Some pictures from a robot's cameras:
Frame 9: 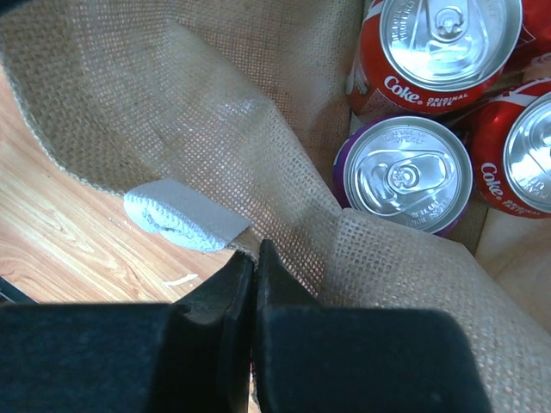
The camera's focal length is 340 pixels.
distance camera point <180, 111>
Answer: 0.17m
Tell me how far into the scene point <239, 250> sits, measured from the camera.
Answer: 0.12m
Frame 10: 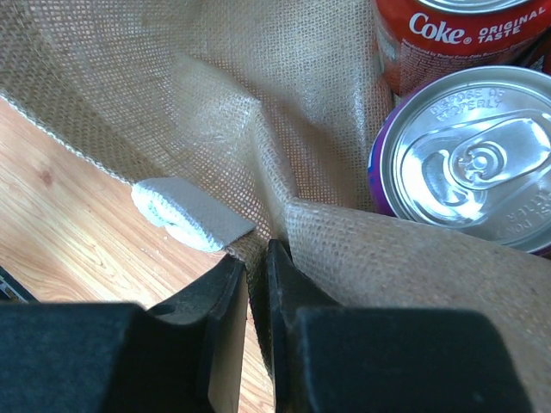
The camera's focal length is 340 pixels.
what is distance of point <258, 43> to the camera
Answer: 0.21m
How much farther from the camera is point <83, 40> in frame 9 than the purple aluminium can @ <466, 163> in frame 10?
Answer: 0.04m
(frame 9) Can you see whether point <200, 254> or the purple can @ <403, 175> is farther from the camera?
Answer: point <200, 254>
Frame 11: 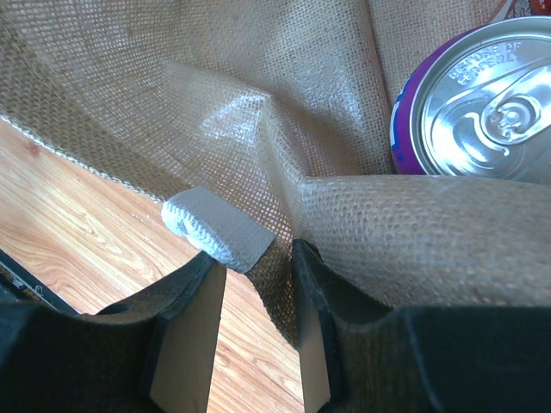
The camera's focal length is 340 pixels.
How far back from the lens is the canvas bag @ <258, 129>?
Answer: 0.15m
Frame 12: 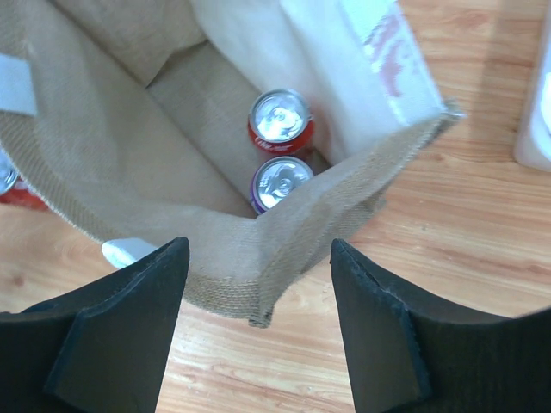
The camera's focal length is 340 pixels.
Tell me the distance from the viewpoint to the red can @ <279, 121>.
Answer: 0.31m
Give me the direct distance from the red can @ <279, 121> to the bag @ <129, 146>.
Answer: 0.16m
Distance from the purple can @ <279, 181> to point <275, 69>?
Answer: 0.15m
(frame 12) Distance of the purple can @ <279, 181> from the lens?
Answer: 0.30m
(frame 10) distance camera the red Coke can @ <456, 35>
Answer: 0.10m
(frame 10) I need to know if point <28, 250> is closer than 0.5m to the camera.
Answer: yes
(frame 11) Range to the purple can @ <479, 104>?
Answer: 0.10m
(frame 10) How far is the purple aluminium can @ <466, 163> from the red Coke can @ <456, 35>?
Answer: 0.04m
